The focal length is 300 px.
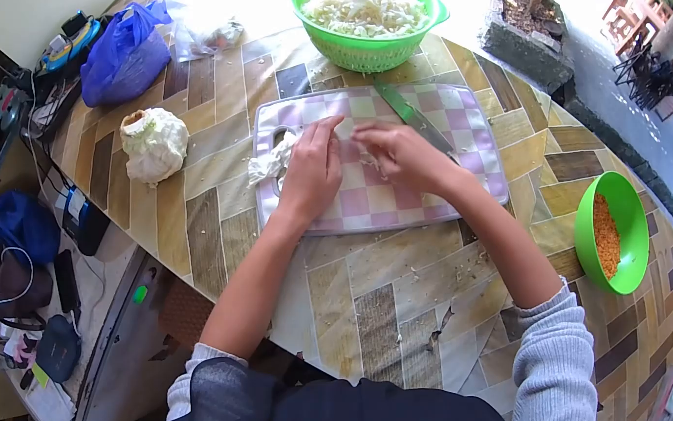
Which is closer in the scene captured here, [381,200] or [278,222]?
[278,222]

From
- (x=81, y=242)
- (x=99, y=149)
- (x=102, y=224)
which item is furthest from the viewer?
(x=102, y=224)

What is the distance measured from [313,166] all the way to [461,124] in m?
0.245

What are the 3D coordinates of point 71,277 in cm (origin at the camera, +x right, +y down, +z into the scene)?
(-68.8, 17.5, 54.5)

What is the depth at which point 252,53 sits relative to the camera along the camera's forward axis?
0.486 metres

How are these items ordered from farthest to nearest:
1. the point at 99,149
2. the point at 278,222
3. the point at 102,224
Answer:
the point at 102,224
the point at 99,149
the point at 278,222

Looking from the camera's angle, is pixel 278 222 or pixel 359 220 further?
pixel 359 220

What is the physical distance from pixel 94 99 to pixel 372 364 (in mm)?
634

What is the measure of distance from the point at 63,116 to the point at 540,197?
99.7 centimetres

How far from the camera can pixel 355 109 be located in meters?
0.427

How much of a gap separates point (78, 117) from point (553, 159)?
3.162ft

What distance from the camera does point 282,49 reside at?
48.7 cm

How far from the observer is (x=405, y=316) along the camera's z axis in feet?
1.196

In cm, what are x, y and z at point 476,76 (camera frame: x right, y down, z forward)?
(26.2, -24.2, 46.8)

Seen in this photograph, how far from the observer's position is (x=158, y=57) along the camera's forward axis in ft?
1.470

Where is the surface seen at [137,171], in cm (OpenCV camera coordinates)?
(-28.7, -5.9, 36.6)

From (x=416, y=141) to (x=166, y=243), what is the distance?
0.367 meters

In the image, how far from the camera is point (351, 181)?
398mm

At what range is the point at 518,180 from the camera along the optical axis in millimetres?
415

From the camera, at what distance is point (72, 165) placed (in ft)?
1.410

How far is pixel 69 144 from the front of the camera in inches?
17.45

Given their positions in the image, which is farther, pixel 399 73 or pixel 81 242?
pixel 81 242

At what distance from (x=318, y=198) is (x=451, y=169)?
158 millimetres
